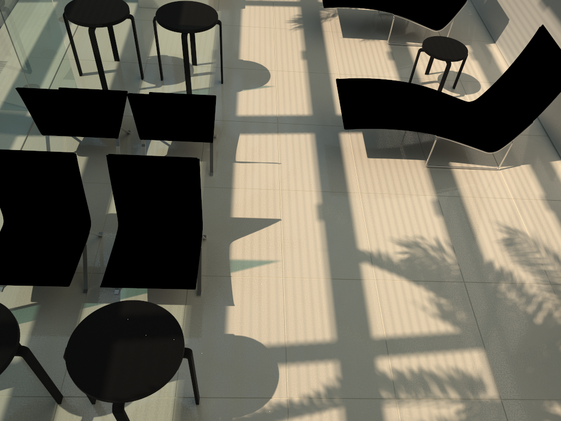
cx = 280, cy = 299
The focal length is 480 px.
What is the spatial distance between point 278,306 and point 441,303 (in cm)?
142

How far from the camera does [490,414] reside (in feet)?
11.7

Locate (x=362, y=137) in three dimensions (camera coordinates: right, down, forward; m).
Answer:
(0.95, -1.86, 5.48)

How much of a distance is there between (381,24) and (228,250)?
5.03m

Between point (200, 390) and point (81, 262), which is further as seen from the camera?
point (81, 262)

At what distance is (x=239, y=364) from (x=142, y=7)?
5963mm

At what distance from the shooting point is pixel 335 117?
5.67 m

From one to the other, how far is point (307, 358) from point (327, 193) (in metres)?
1.94

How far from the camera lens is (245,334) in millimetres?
3833

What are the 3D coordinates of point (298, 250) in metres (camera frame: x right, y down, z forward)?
(0.16, -0.45, 4.40)

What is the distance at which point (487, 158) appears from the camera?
541 centimetres

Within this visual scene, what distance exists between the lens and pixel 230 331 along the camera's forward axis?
3.84 m

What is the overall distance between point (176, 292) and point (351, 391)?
1659 mm

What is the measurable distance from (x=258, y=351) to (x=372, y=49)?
5091 millimetres

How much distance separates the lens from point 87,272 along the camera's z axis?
3.95 m

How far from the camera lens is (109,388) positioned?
2.67m

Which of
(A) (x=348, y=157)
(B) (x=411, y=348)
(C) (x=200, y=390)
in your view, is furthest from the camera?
(A) (x=348, y=157)

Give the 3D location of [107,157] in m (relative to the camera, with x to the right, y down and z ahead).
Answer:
(-1.33, -1.09, 3.67)

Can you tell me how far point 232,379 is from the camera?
11.8 feet

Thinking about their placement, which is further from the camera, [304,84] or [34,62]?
[304,84]

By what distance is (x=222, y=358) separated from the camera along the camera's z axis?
3692 mm

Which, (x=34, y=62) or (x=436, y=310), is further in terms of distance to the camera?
(x=34, y=62)

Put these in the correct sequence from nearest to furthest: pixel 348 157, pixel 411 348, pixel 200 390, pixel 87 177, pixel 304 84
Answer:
pixel 200 390 → pixel 411 348 → pixel 87 177 → pixel 348 157 → pixel 304 84
